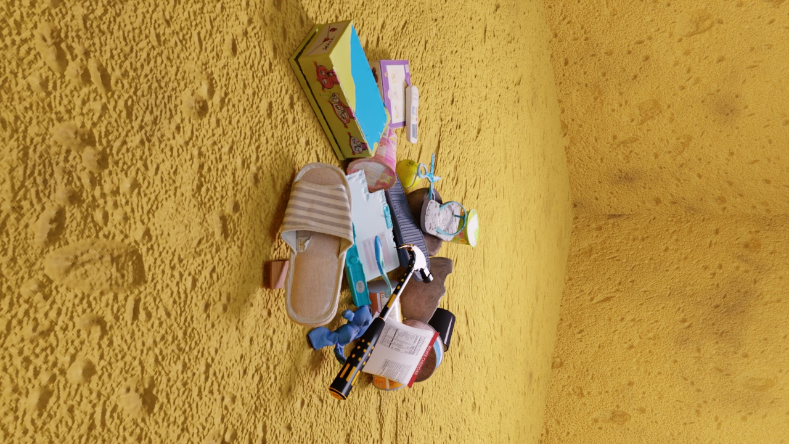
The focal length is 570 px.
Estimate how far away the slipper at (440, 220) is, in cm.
131.0
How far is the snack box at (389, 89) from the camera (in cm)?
121.7
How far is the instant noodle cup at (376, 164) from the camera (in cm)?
111.3
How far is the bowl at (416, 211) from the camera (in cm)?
132.5
